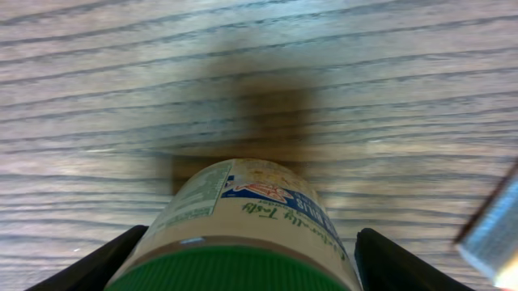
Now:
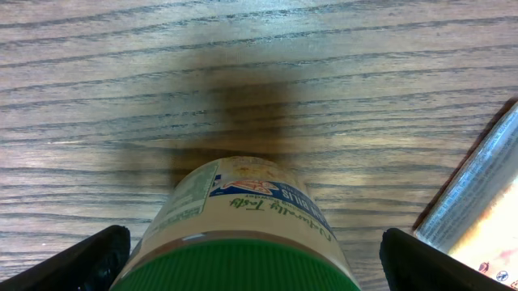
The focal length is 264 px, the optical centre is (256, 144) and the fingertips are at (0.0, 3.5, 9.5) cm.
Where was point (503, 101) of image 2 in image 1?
out of view
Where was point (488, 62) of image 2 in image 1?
out of view
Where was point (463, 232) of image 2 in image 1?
[514, 247]
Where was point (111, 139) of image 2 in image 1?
[140, 147]
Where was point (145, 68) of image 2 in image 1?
[174, 76]
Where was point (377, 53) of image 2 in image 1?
[414, 55]
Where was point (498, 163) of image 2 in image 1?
out of view
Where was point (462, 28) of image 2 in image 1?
[511, 25]
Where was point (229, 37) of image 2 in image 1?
[258, 43]
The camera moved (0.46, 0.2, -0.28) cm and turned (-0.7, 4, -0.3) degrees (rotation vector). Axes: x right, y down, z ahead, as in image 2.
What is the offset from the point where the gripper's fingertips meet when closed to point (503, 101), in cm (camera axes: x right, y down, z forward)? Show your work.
In image 1: out of view, so can't triangulate
Depth ~ 11.2 cm
Right of the camera = (x - centre x) * depth / focal length = (503 - 256) * 11.2 / 264 = 10.5 cm
Down from the camera = (y - centre y) * depth / focal length = (101 - 144) * 11.2 / 264 = -1.8 cm
From the fingertips = (right, down, depth) - fingertips = (10.5, -1.8, 11.2) - (0.0, 3.5, 9.5) = (10.5, -5.3, 1.7) cm
Between the fingers? no
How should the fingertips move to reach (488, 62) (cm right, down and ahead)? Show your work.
In image 1: out of view, so can't triangulate
Depth ~ 10.7 cm
Right of the camera = (x - centre x) * depth / focal length = (488 - 256) * 10.7 / 264 = 9.4 cm
Down from the camera = (y - centre y) * depth / focal length = (62 - 144) * 10.7 / 264 = -3.3 cm
From the fingertips = (right, down, depth) - fingertips = (9.4, -3.3, 10.7) - (0.0, 3.5, 9.5) = (9.4, -6.8, 1.2) cm
Between the fingers? no
